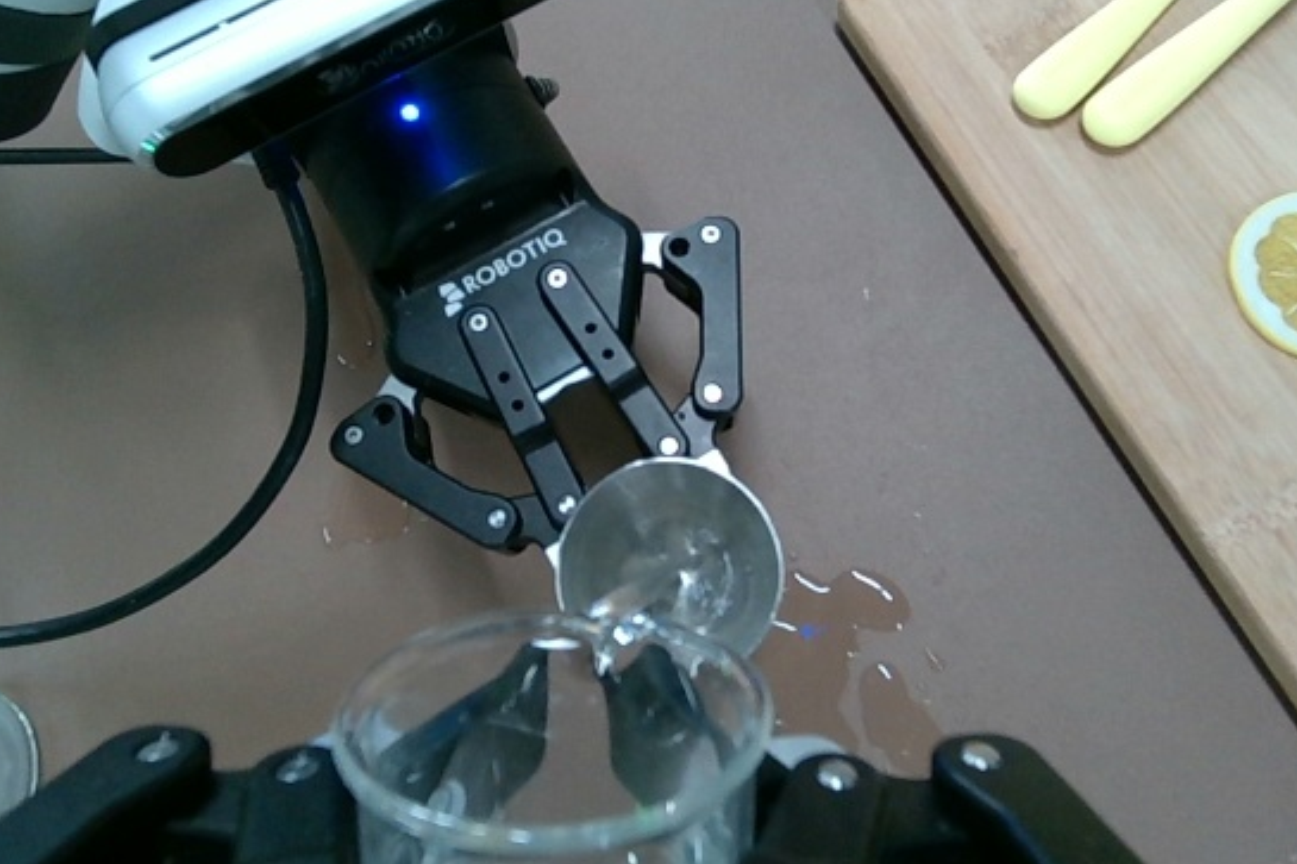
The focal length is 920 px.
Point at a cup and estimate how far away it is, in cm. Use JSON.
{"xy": [548, 767], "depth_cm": 13.6}
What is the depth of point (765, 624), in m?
0.19
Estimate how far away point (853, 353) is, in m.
0.34
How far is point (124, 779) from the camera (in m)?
0.10
